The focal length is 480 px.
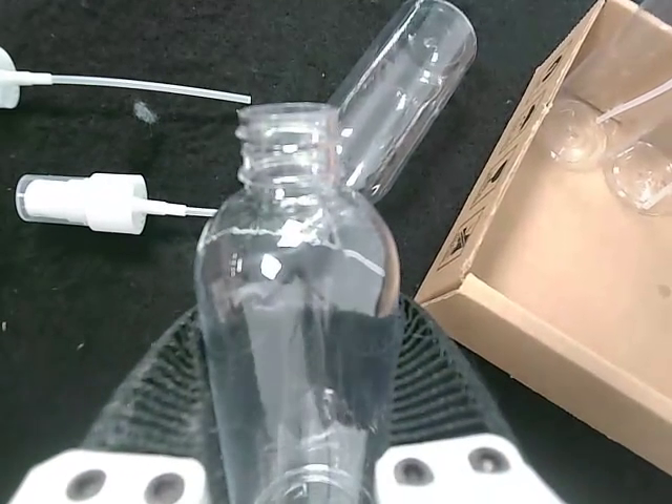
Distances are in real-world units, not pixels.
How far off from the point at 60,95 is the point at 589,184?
230mm

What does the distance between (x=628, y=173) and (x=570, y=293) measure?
0.07 meters

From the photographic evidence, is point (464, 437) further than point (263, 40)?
No

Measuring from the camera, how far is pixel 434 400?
3.74 inches

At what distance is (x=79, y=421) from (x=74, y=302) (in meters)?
0.04

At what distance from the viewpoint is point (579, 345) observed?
0.458ft

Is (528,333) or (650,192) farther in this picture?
(650,192)

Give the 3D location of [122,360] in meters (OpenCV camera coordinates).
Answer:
(-0.074, 0.041, 0.171)

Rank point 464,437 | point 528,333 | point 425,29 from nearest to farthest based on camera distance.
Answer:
point 464,437, point 528,333, point 425,29

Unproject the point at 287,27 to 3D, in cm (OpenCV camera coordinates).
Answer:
(-1.9, -9.7, 21.3)

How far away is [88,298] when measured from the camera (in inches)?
6.91

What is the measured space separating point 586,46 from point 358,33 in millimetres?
100

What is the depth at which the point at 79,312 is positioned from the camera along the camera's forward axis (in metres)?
0.17

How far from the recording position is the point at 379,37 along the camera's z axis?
21.0 cm

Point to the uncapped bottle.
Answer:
[299, 316]

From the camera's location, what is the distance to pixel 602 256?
0.20 m

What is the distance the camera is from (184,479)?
0.08 m

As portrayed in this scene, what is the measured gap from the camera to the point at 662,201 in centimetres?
22.0
